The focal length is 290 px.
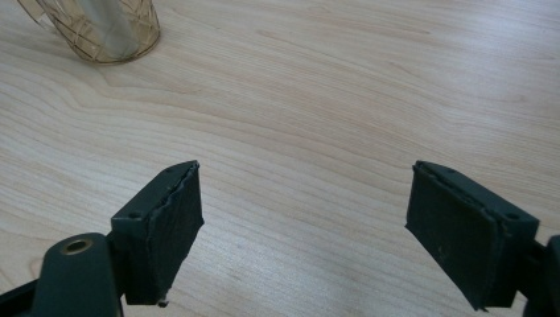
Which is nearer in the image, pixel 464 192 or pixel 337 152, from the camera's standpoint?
pixel 464 192

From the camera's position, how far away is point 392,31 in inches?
10.03

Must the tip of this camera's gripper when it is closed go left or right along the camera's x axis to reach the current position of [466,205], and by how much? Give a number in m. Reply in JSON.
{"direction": "right", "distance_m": 0.037}

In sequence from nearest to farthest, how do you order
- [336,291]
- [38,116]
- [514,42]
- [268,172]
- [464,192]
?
1. [464,192]
2. [336,291]
3. [268,172]
4. [38,116]
5. [514,42]

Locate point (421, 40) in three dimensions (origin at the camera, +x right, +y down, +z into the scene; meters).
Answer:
(0.124, -0.102, 0.247)

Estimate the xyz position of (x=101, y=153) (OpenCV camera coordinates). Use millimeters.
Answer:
(-110, -3, 176)

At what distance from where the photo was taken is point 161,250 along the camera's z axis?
0.067 m

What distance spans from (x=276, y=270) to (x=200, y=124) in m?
0.106

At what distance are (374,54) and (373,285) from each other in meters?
0.180

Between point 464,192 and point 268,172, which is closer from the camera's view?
point 464,192

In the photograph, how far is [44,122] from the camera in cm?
19.1

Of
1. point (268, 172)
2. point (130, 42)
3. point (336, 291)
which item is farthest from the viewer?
point (130, 42)

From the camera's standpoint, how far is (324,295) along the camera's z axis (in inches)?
5.19

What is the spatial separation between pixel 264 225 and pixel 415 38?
0.211 m

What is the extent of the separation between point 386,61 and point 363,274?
0.168 m

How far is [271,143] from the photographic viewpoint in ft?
0.596

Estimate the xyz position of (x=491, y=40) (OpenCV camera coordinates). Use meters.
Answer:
(0.185, -0.103, 0.248)

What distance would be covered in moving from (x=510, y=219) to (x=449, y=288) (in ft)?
0.301

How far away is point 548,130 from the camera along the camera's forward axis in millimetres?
190

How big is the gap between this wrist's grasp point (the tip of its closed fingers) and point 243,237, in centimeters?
5.6

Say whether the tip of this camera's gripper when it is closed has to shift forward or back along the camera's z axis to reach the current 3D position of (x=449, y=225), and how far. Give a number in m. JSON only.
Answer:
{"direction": "back", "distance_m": 0.035}

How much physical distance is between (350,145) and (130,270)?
0.145m

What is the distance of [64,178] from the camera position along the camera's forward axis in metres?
0.166

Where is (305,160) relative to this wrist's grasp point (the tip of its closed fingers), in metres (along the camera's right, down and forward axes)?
(0.007, -0.005, 0.062)

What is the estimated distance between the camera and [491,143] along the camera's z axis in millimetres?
183

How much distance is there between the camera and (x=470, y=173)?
0.170 meters

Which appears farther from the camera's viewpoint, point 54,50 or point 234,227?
point 54,50
